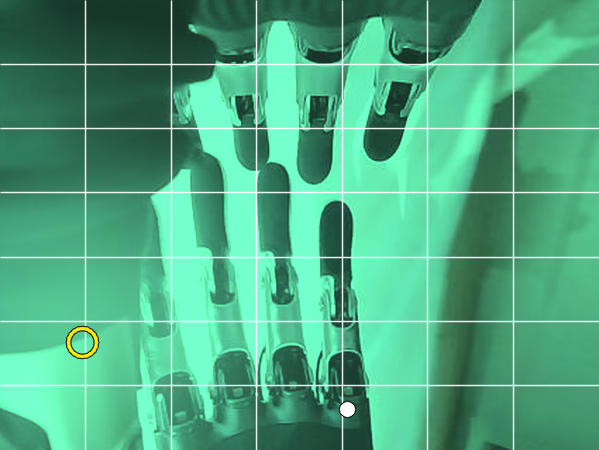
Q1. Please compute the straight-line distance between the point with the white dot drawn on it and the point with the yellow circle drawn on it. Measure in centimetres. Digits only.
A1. 12.6

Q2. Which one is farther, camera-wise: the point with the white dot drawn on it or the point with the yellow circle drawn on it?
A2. point with the white dot drawn on it

